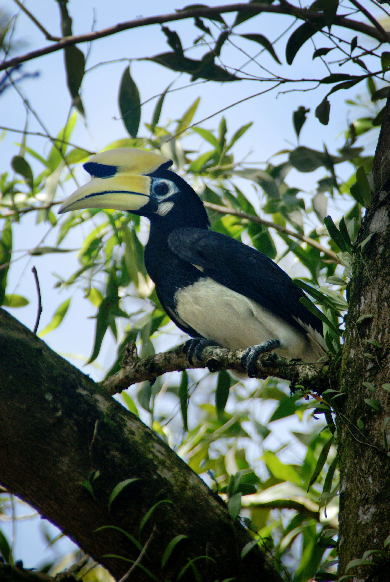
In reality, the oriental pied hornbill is 16 cm wide.
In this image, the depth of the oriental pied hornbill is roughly 122 cm.
